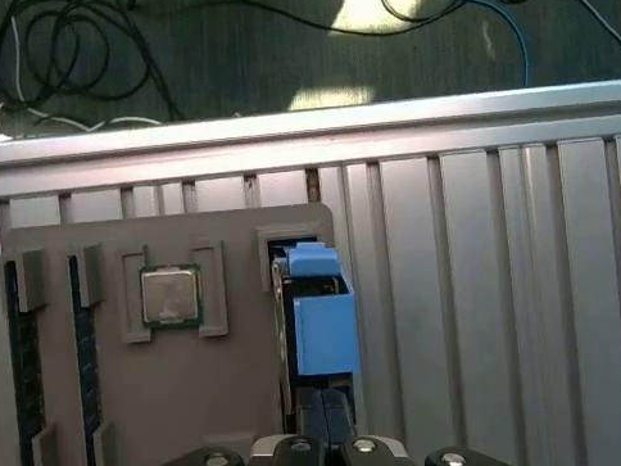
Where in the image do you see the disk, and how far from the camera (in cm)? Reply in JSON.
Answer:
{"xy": [323, 326], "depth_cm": 17.1}

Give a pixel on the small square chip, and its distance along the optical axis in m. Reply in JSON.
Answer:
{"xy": [170, 295], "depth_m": 0.303}

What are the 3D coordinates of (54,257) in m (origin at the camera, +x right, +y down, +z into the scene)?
(-0.159, 0.015, 0.309)

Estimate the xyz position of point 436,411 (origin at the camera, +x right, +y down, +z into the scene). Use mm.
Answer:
(83, 117, 338)

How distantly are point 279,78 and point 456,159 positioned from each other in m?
0.888

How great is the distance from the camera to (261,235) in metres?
0.289

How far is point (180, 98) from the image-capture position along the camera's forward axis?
3.728 feet

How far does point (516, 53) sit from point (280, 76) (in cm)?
55.4

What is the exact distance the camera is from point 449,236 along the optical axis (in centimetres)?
33.5

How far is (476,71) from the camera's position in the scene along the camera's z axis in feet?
3.871

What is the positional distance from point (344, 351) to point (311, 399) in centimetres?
2.7

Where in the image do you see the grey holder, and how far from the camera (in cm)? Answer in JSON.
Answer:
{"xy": [203, 403], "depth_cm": 32.0}

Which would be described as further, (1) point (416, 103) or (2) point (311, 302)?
(1) point (416, 103)

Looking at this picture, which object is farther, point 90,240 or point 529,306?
point 529,306

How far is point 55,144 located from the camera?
1.032 feet

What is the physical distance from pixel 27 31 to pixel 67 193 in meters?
1.031

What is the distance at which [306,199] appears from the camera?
32.7 centimetres

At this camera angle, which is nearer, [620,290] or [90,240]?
[90,240]

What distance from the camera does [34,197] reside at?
1.039 ft

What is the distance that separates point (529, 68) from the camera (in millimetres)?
1185
